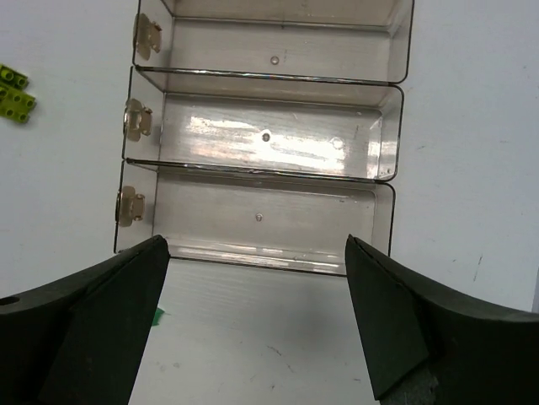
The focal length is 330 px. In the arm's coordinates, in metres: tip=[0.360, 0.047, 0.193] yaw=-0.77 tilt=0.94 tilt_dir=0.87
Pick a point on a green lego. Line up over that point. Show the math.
Green lego: pixel (18, 105)
Where the gripper would land: (280, 234)
Offset right in the image ≈ -0.269 m
Offset up in the image ≈ 0.128 m
Image right, in the arm's axes = (cos(yaw), sin(yaw)) = (cos(-0.77), sin(-0.77)) = (0.718, -0.696)
Image up, in the arm's axes = (-sin(yaw), cos(yaw)) = (0.696, 0.718)
Move = offset right · image right + offset up · image up = -0.269 · (0.718, -0.696) + 0.128 · (0.696, 0.718) = (-0.104, 0.279) m
Goal = tip + move = (0.360, 0.047) + (-0.104, 0.279) = (0.256, 0.326) m
Distance to move = √((-0.104)² + 0.279²) = 0.298 m
Lined up before moving (within 0.02 m)? 0.298 ≥ 0.02, so no
